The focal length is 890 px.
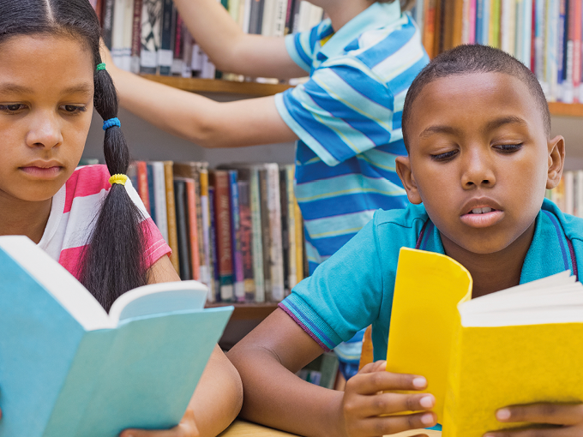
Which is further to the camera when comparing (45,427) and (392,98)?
(392,98)

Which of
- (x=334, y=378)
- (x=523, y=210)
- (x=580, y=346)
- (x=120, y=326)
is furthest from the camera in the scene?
(x=334, y=378)

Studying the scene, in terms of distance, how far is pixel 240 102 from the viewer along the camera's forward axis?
171cm

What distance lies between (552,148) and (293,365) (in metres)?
0.44

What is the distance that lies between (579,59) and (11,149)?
176 cm

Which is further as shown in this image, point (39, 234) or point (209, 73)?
point (209, 73)

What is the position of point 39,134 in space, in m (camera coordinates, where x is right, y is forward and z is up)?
(-0.27, 0.94, 0.09)

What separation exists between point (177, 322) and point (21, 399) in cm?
12

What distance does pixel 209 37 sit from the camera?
1915 mm

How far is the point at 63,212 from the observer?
3.73ft

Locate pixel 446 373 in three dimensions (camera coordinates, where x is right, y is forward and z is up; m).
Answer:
(0.13, 0.76, -0.13)

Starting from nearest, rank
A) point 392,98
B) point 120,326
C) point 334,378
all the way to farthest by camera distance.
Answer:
point 120,326
point 392,98
point 334,378

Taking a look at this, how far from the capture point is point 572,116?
2.39 metres

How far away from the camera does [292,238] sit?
2.07 meters

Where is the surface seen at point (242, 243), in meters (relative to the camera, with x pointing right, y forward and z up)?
(-0.11, 2.04, -0.06)

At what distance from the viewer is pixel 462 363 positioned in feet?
2.21

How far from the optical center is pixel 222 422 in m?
0.88

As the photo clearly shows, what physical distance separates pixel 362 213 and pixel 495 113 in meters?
0.68

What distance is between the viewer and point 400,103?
1602 millimetres

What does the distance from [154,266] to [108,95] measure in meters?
0.22

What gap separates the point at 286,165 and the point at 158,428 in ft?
4.75

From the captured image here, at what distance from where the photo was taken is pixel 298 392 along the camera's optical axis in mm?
913
